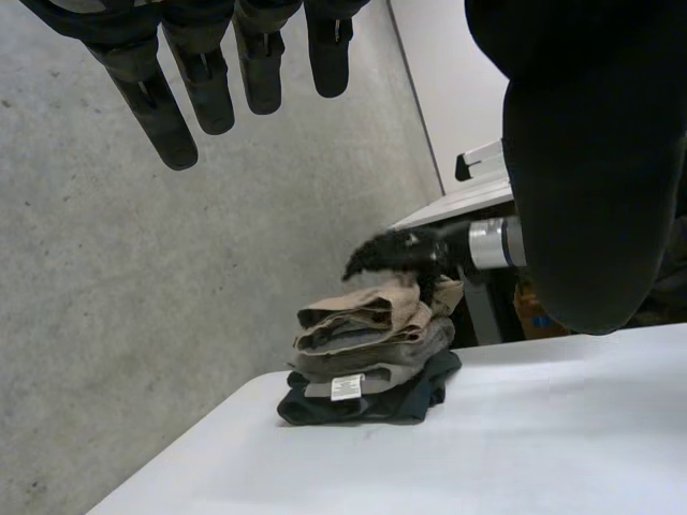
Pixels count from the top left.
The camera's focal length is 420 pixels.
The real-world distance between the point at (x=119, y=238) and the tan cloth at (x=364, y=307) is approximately 46 cm.
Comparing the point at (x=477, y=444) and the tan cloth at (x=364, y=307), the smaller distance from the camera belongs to the point at (x=477, y=444).
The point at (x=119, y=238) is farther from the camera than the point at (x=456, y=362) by 10 cm.
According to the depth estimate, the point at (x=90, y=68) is 75 cm from the camera.
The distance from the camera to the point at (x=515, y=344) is 67 cm.
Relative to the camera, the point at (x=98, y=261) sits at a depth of 69 cm.
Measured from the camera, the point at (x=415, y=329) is 56 cm away.
